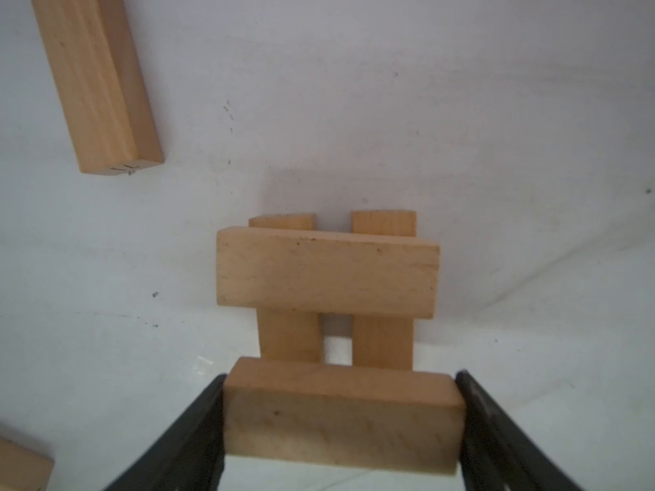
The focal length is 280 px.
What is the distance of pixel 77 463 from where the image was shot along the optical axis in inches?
5.79

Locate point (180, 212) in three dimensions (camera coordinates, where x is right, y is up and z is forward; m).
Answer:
(-0.064, 0.014, 0.123)

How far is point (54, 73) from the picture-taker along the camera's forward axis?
0.338 feet

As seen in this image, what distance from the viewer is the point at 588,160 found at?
4.23 inches

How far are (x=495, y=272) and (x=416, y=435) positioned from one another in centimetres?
7.1

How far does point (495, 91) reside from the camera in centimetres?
10.6

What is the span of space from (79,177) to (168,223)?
4.2 centimetres

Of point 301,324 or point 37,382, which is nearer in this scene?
point 301,324

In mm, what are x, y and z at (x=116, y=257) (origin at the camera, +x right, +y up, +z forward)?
(-94, -5, 128)

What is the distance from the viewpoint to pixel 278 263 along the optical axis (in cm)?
9.3

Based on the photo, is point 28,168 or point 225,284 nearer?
point 225,284

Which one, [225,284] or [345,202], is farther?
[345,202]

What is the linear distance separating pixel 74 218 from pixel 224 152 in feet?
0.242

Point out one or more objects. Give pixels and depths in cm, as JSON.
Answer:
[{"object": "plain wood block", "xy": [343, 420], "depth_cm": 8.8}]

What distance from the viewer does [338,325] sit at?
126mm

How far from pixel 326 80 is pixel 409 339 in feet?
0.340

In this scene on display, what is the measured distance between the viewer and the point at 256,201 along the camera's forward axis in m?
0.119

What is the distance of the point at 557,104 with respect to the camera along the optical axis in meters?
0.105
